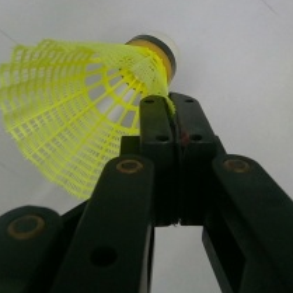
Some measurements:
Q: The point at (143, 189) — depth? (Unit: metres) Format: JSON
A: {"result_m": 0.071}
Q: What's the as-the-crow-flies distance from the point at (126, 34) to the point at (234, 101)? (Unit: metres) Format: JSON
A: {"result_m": 0.080}
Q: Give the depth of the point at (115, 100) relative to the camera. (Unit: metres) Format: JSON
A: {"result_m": 0.181}
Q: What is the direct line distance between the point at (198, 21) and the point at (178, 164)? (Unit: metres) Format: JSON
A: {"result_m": 0.132}
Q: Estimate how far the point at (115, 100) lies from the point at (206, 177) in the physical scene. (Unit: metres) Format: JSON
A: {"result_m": 0.108}
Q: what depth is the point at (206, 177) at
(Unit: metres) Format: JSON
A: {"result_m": 0.085}
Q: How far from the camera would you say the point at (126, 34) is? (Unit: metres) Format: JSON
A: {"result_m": 0.183}
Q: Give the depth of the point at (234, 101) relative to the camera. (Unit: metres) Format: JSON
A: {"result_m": 0.196}
